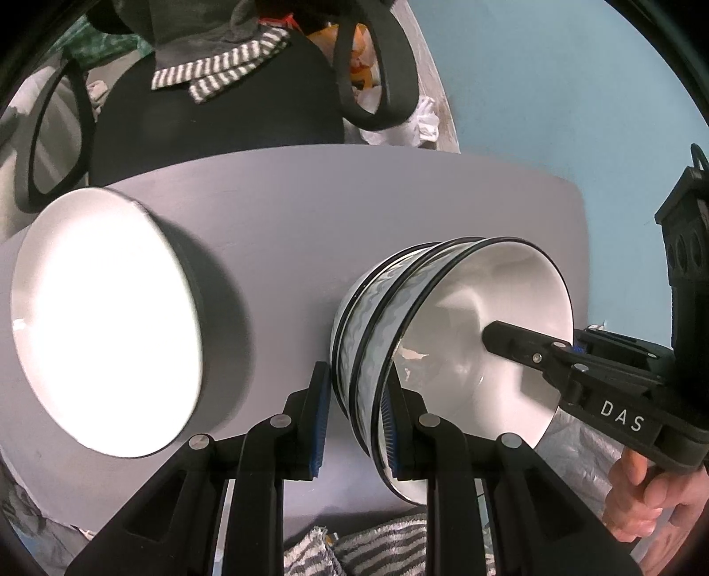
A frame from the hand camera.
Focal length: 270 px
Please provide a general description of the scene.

The photograph shows a grey tabletop viewed from above, with a white round dish on the left and a stack of dark-rimmed bowls towards the right. Black gripper fingers reach in at the bottom, and a person's hand is visible at the right near a black device marked "DAS". A black chair stands at the far side of the table, and a pale blue surface lies beyond it to the right.

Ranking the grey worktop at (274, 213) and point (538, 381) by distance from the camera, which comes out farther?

The grey worktop at (274, 213)

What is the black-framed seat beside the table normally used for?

Sitting on.

